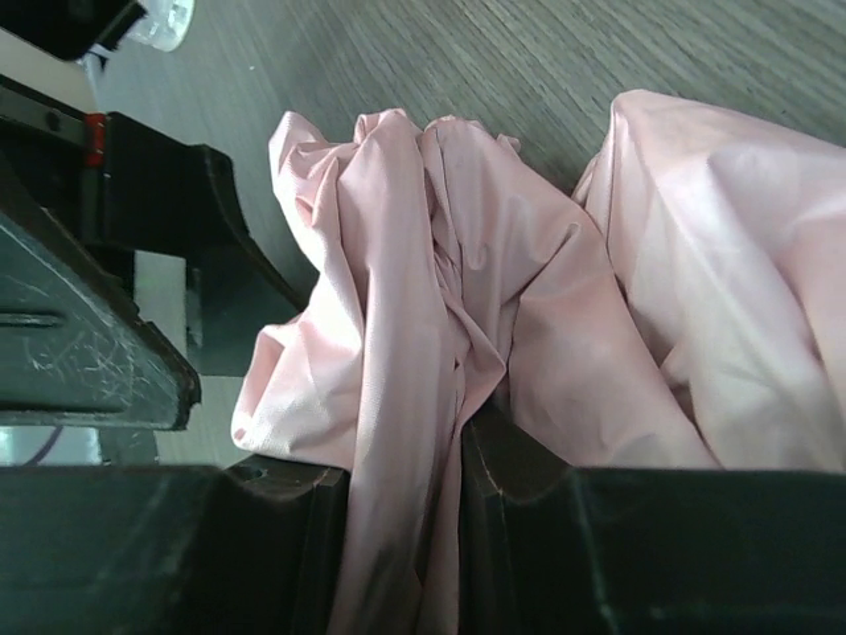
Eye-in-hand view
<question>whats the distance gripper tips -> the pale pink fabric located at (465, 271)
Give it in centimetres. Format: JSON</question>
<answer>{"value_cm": 5.1}</answer>
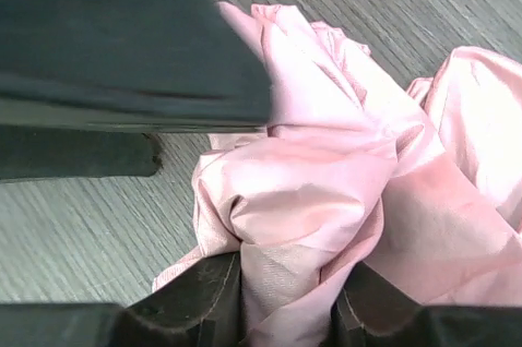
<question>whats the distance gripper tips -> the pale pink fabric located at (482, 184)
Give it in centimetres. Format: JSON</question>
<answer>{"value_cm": 7.0}</answer>
